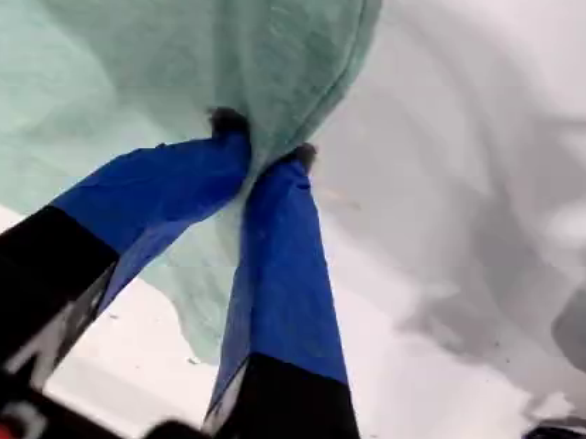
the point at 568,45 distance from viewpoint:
19.2 cm
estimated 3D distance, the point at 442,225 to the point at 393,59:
6.4 cm
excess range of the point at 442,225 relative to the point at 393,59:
3.5 cm
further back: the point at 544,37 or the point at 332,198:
The point at 332,198
